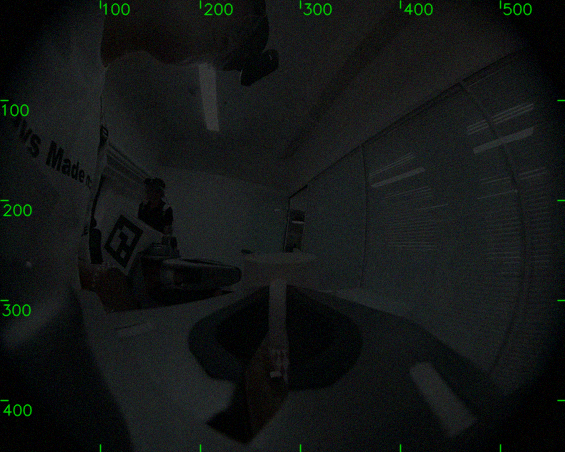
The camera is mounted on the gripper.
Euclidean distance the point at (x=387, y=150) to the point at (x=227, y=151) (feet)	11.5
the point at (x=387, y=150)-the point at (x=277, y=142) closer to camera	point at (x=387, y=150)
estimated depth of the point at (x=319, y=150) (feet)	7.2
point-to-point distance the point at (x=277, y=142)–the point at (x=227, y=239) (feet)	8.7
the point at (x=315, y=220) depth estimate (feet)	6.5
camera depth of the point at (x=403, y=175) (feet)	2.6
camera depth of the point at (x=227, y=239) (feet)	9.4
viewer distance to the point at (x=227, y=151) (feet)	10.3
